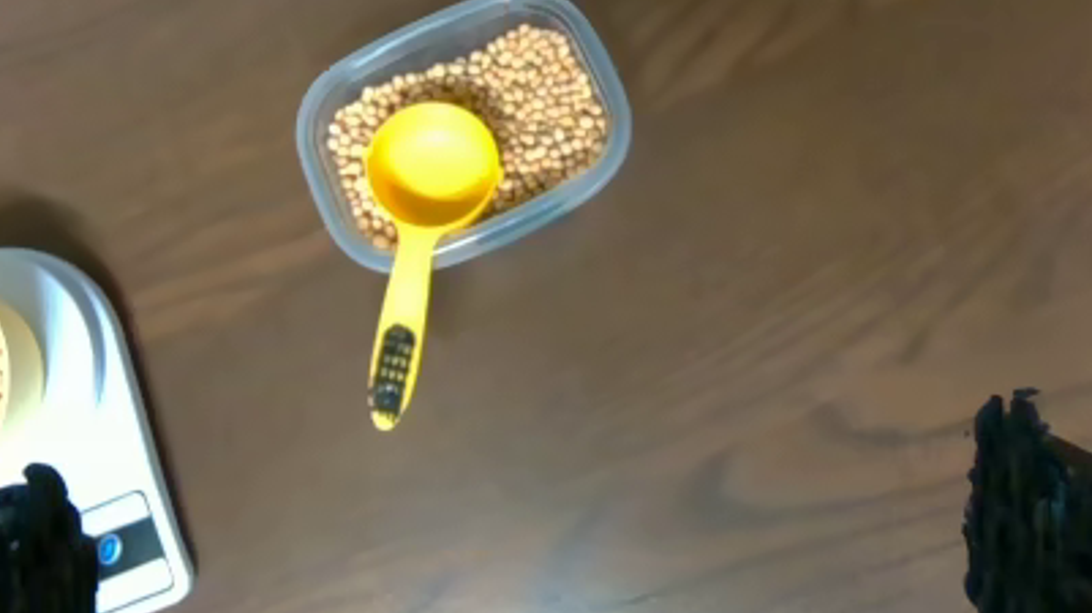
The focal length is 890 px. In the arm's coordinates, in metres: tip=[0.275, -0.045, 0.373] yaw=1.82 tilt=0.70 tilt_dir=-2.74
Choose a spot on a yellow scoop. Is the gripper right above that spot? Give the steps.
Yellow scoop: pixel (434, 173)
Spot straight below the gripper: (591, 463)
Gap right in the picture ≈ -0.074 m
Gap up in the picture ≈ 0.140 m
Picture right, in the arm's axes = (cos(yaw), sin(yaw)) = (cos(1.82), sin(1.82)) = (-0.247, 0.969)
Picture up, in the arm's axes = (-sin(yaw), cos(yaw)) = (-0.969, -0.247)
Move = gap right × picture right + gap up × picture up = -0.074 × (-0.247, 0.969) + 0.140 × (-0.969, -0.247) = (-0.117, -0.106) m
Goal = tip + move = (0.275, -0.045) + (-0.117, -0.106) = (0.158, -0.151) m
Length of the move = √((-0.117)² + (-0.106)²) = 0.158 m
Lined up (within 0.02 m)? 0.158 ≥ 0.02, so no
